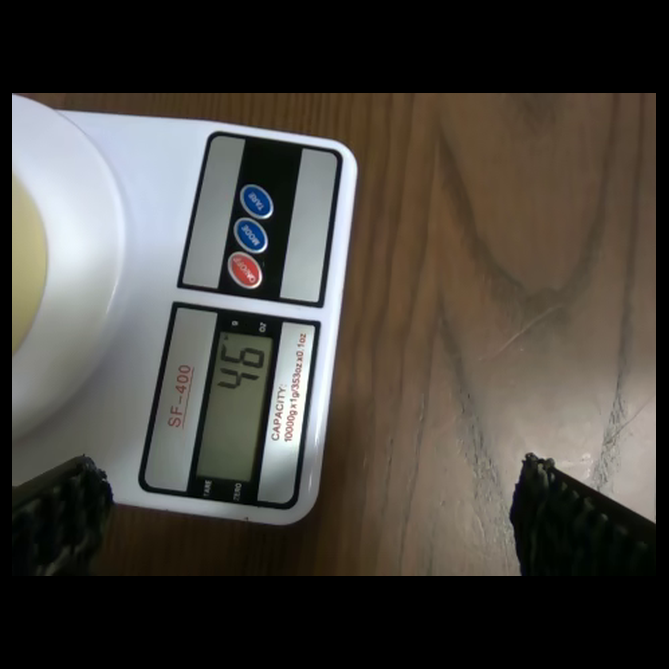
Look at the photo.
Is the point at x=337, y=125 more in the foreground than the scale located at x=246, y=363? no
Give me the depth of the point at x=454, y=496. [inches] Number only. 6.5
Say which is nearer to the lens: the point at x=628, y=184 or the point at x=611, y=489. point at x=611, y=489
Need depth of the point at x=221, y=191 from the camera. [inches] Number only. 6.7
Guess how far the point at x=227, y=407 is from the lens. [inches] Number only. 6.1
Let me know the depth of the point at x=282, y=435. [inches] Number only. 6.1
